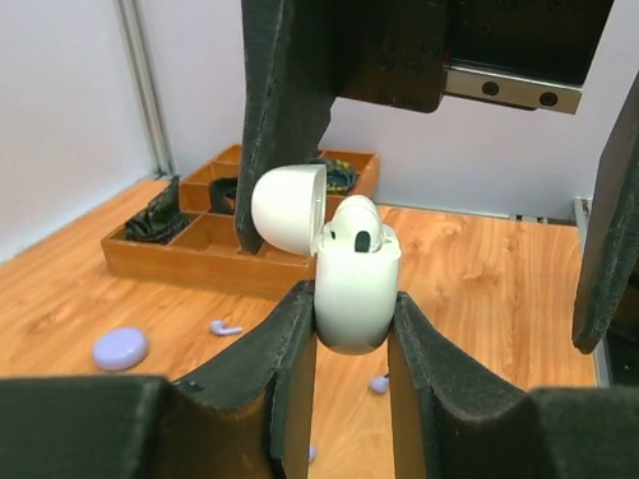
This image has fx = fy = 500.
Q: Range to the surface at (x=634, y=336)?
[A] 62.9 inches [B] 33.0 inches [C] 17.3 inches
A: C
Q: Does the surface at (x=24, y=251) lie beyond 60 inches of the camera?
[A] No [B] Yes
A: A
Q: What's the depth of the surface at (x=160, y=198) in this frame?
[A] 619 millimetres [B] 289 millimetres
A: A
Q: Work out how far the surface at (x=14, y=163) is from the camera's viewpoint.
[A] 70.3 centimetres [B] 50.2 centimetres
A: A
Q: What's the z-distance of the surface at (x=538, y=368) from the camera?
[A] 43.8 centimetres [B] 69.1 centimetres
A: A
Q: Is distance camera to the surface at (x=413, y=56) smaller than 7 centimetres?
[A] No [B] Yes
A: A
